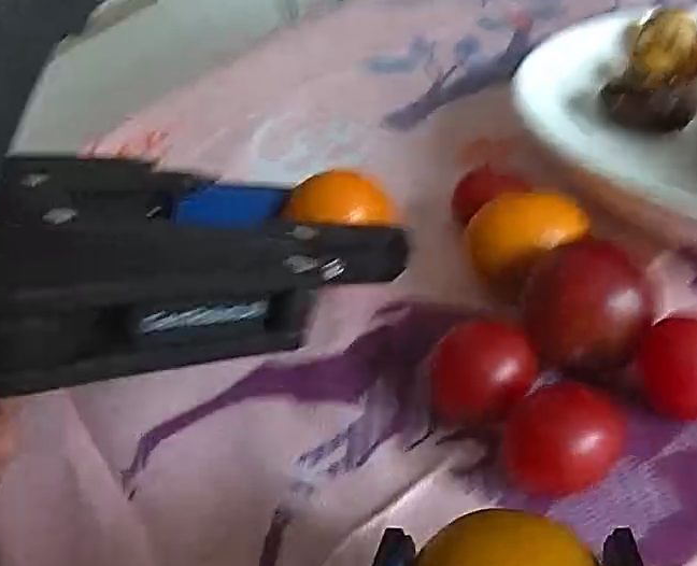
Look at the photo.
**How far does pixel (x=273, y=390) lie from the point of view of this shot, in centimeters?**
21.6 cm

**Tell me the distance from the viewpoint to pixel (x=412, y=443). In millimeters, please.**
184 mm

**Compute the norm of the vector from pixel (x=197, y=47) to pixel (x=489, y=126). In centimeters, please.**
115.0 cm

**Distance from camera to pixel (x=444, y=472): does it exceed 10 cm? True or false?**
True

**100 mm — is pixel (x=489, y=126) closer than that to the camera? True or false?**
False

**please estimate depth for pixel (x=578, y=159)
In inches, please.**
8.3 in

